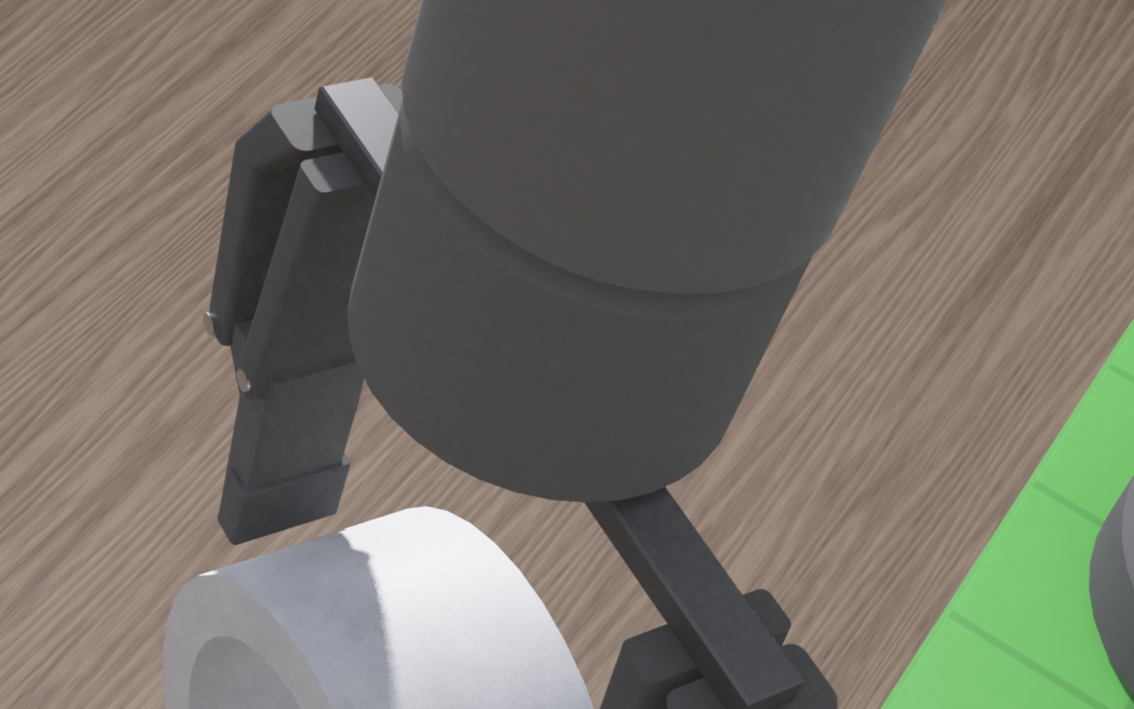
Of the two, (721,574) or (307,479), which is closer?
(721,574)

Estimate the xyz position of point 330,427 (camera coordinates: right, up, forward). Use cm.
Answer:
(-4.7, -1.4, 40.9)

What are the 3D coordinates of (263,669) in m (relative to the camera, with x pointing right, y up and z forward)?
(-0.064, -0.067, 0.437)

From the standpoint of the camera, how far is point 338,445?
0.416 meters

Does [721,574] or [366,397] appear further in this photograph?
[366,397]

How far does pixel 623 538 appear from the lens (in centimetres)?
30.7

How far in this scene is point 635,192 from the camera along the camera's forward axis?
25.6cm

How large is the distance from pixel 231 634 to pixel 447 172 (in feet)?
0.518

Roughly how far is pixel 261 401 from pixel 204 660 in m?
0.063

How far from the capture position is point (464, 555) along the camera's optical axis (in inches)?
15.73

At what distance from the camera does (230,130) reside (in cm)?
163.0

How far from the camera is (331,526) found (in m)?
1.424

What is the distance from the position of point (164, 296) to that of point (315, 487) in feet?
3.713

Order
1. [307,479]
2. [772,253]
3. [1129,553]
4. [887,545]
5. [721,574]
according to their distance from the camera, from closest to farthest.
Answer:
[772,253] → [721,574] → [307,479] → [1129,553] → [887,545]

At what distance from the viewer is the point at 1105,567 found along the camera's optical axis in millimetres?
585

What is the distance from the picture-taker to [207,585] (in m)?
0.403

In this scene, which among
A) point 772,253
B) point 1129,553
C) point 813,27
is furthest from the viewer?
point 1129,553

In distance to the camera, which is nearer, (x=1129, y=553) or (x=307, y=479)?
(x=307, y=479)

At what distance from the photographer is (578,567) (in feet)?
4.701

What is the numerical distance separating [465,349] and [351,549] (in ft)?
0.411

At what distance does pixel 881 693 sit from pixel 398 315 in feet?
3.814

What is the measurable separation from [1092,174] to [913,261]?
0.664 feet

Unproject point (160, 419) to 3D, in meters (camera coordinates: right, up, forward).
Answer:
(-0.286, -0.046, 1.457)
